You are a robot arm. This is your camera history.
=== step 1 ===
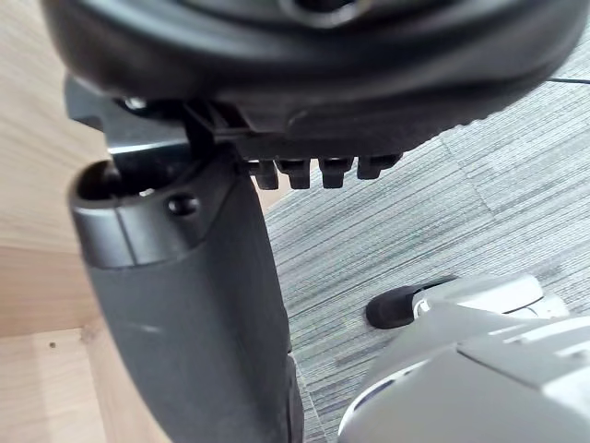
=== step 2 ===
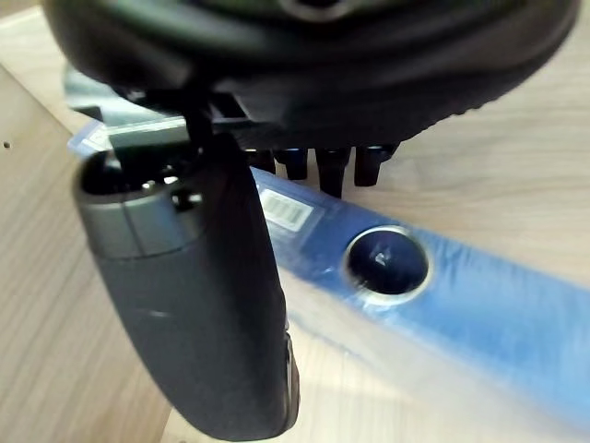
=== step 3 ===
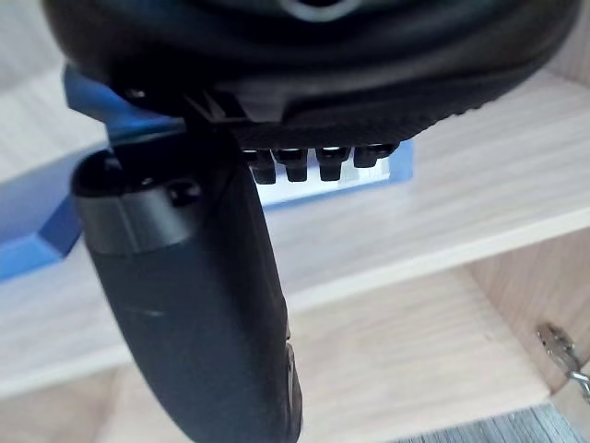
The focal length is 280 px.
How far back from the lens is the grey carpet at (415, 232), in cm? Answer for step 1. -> 57.0
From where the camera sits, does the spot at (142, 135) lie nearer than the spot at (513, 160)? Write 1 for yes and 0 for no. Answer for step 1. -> 1
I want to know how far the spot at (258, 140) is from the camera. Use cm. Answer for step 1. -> 6.5
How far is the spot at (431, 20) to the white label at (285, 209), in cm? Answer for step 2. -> 9.7
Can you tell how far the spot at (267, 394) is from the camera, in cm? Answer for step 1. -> 7.3
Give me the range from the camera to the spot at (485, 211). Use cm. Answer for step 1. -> 53.9
